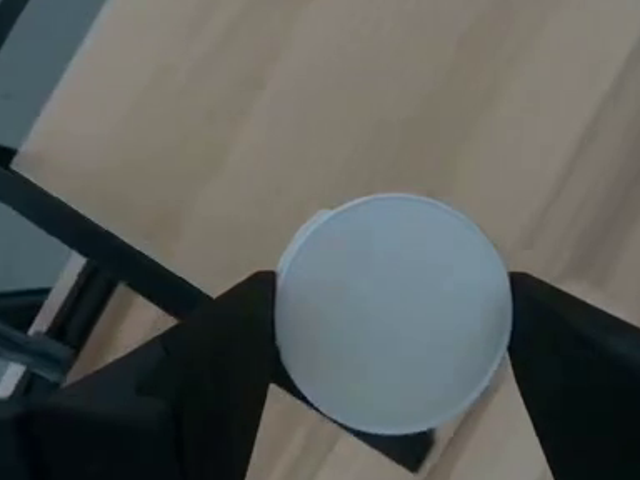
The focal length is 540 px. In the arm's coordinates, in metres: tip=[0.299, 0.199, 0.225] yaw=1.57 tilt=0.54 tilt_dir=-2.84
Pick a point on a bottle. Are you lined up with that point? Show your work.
Bottle: pixel (394, 314)
Spot straight below the gripper: (400, 302)
Offset right in the picture ≈ 0.000 m
Offset up in the picture ≈ -0.002 m
Picture right, in the arm's axes = (cos(yaw), sin(yaw)) = (cos(1.57), sin(1.57)) = (0.001, 1.000)
Picture up, in the arm's axes = (-sin(yaw), cos(yaw)) = (-1.000, 0.001)
Move = offset right * picture right + offset up * picture up = 0.000 * (0.001, 1.000) + (-0.002) * (-1.000, 0.001) = (0.002, 0.000) m
Goal = tip + move = (0.299, 0.199) + (0.002, 0.000) = (0.301, 0.199) m
Distance to move = sqrt(0.002^2 + 0.000^2) = 0.002 m
Lined up (within 0.02 m)? 0.002 < 0.02, so yes
